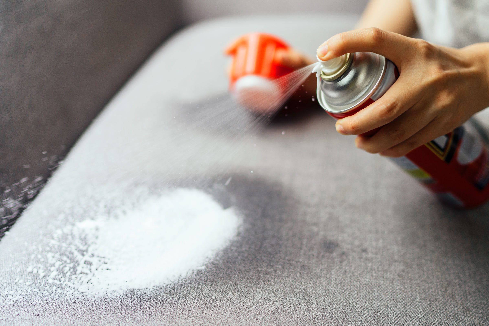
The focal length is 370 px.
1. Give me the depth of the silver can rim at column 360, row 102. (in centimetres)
It's about 31.9 centimeters away.
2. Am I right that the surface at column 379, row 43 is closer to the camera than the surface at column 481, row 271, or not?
Yes.
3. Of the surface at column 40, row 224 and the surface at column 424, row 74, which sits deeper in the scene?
The surface at column 40, row 224.
